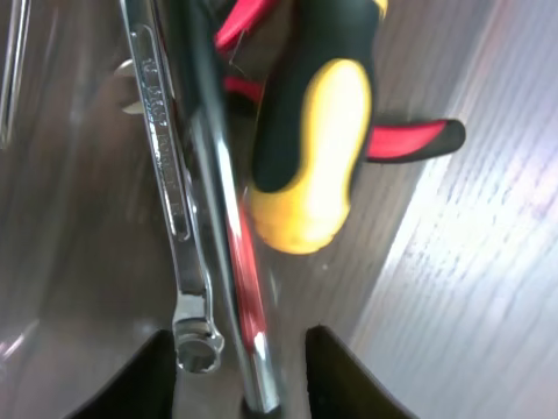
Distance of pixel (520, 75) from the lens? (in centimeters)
13.5 centimeters
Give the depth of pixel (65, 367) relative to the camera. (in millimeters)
151 millimeters
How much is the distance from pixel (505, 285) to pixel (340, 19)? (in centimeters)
12.0 centimeters
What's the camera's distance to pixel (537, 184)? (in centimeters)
14.3 centimeters
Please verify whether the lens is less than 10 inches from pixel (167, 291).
yes
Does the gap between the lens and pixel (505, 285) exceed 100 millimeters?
yes
